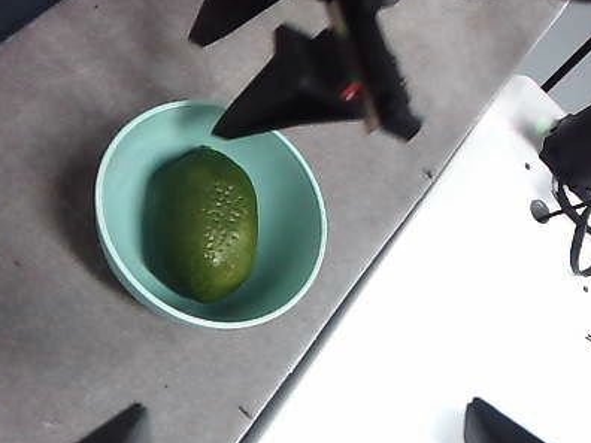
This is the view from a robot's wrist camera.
What's the depth of the spot at <224, 340> in this frame? Round it.
38 centimeters.
Which one is more in the foreground, the spot at <324, 109> or the spot at <464, 430>?
The spot at <464, 430>.
the spot at <66, 424> further than 20 centimeters from cam
Yes.
distance from the spot at <66, 424> to the spot at <324, 109>? Round it.
20 centimeters.
